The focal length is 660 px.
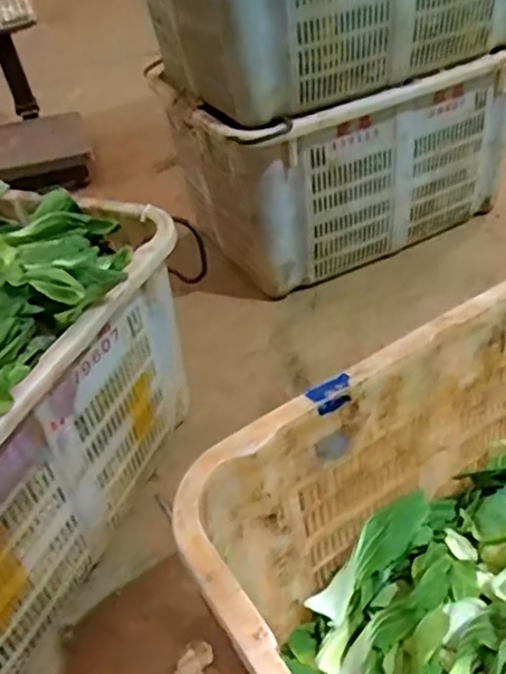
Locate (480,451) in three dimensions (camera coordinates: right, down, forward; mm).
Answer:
(288, 145, 821)

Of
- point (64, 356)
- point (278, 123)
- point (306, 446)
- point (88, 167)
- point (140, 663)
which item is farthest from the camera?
point (88, 167)

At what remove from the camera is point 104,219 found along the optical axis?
945 mm

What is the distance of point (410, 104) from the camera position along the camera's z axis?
46.29 inches

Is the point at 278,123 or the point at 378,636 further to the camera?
the point at 278,123

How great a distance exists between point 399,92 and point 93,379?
0.748 meters

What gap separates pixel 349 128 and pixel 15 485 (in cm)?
80.5

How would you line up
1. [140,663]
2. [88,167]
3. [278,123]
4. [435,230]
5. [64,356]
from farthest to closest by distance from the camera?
[88,167], [435,230], [278,123], [140,663], [64,356]

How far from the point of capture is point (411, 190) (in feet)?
4.237

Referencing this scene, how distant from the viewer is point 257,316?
1.273m

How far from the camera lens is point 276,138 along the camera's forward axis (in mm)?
1098

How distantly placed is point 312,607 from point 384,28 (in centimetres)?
89.3

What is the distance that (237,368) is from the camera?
1161mm

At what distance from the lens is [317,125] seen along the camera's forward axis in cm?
111.6

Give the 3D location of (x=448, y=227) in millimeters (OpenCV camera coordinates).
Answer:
(417, -234, 1405)

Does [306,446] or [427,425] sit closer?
[306,446]

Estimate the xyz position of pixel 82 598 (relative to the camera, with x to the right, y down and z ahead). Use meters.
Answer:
(-0.236, 0.362, 0.906)

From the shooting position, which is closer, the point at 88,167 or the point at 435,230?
the point at 435,230

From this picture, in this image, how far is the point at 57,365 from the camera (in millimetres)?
703

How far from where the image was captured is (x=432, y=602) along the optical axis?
0.661 meters

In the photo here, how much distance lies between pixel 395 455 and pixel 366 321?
566mm

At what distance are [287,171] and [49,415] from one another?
2.048 feet

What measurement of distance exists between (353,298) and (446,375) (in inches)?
23.56
